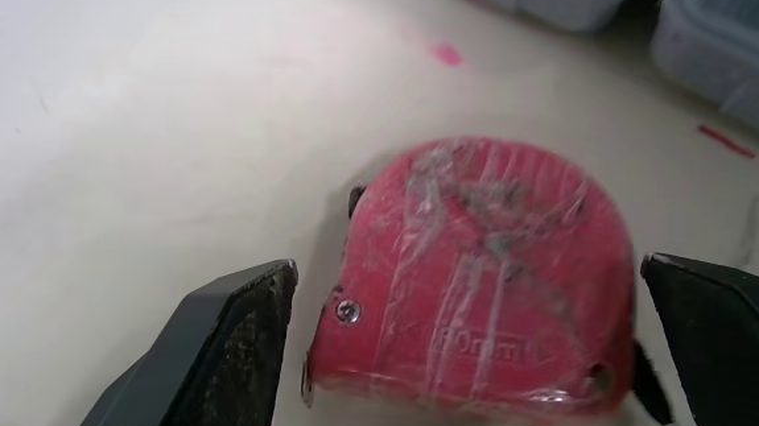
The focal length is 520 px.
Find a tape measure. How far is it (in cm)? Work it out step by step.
Position in the image: (469, 276)
Edge pixels: (343, 252), (632, 300)
Size in pixels = √((632 - 343)² + (300 - 252)²) = 293 px
Physical size ≈ 5.3 cm
Depth = focal length × physical size / size in pixels = 520 × 5.3 / 293 = 9.4 cm
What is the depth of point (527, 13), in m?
0.158
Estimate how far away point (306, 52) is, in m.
0.148
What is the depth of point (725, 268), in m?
0.084
